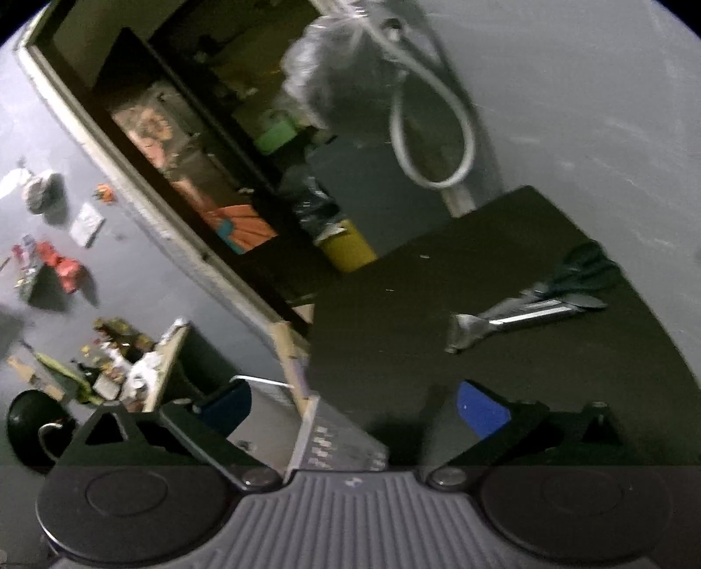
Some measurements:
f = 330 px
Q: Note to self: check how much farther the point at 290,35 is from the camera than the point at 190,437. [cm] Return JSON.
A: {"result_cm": 129}
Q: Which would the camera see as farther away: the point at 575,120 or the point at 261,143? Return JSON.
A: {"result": "point at 261,143"}
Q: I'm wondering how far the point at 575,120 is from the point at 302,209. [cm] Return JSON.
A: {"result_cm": 162}
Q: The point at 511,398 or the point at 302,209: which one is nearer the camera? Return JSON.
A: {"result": "point at 511,398"}
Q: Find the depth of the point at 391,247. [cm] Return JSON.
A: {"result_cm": 133}
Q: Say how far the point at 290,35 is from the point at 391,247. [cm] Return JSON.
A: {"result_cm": 141}
